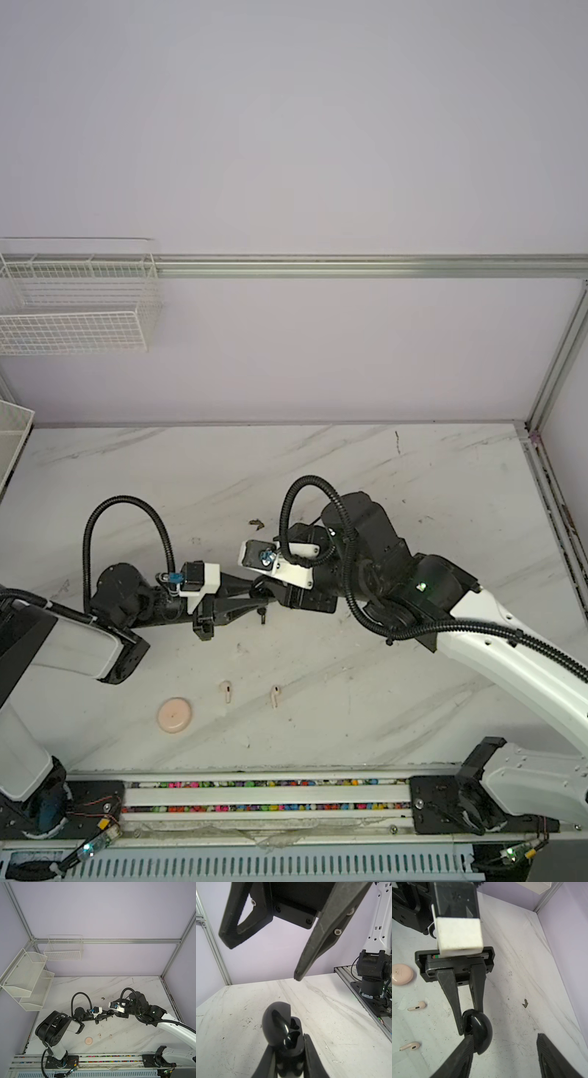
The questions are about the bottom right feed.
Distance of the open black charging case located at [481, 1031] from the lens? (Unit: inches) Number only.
5.1
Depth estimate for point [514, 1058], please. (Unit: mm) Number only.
320
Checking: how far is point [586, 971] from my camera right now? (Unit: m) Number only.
0.447
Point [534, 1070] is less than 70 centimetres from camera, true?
Yes
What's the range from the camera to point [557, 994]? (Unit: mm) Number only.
481
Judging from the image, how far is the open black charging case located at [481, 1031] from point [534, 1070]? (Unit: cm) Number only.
32.2
